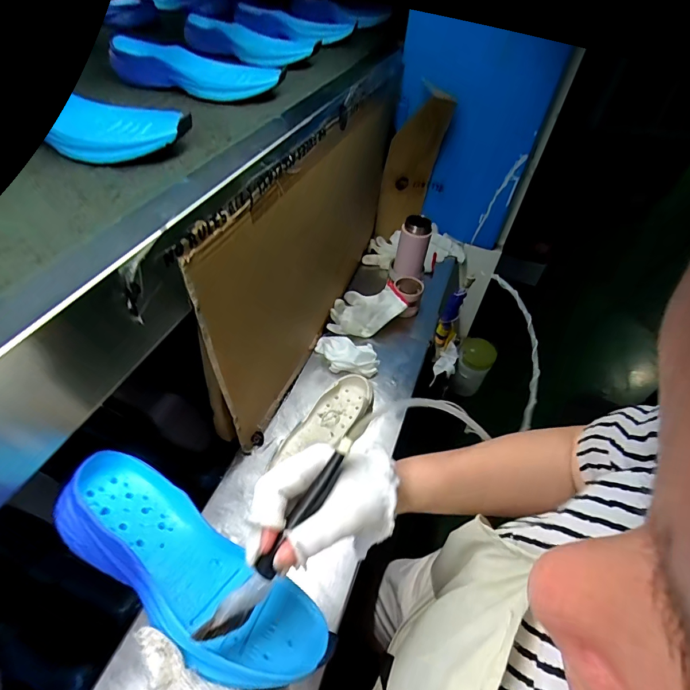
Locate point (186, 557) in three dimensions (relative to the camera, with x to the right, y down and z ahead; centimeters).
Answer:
(-13.1, 17.6, 33.1)

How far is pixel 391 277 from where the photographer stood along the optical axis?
36.47 inches

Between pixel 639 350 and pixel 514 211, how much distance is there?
1.765 metres

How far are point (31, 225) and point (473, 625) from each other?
1.425 feet

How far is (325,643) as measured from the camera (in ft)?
1.040

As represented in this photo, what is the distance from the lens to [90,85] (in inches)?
23.42

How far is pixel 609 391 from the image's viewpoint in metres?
1.908

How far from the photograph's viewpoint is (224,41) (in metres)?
0.688

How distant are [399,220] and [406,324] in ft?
1.184

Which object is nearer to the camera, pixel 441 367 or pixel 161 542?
pixel 161 542

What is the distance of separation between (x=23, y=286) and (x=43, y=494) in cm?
45.0

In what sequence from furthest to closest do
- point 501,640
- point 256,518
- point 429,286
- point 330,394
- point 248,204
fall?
point 429,286 → point 330,394 → point 248,204 → point 256,518 → point 501,640

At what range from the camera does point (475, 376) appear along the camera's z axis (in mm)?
919

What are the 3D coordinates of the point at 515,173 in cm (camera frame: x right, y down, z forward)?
(42.4, -42.8, 99.8)

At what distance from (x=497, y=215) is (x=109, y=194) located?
0.962 meters

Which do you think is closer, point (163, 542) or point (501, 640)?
point (501, 640)

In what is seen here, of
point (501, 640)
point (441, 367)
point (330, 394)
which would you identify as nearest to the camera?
point (501, 640)

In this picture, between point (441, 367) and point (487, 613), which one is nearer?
point (487, 613)

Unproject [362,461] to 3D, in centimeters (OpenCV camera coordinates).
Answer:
(1.4, 9.1, 31.1)

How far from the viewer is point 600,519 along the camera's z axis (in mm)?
227

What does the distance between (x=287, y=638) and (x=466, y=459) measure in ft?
0.665

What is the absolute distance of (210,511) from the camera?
0.586 metres

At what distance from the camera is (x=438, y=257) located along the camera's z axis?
113.2cm
